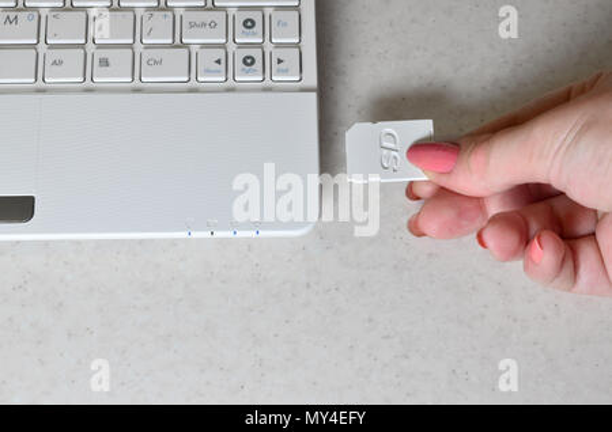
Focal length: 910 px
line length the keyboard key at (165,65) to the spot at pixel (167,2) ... 2.5 centimeters
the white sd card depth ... 34.8 centimeters
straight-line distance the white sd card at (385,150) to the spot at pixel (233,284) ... 7.8 centimeters
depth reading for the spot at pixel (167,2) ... 35.1 centimeters
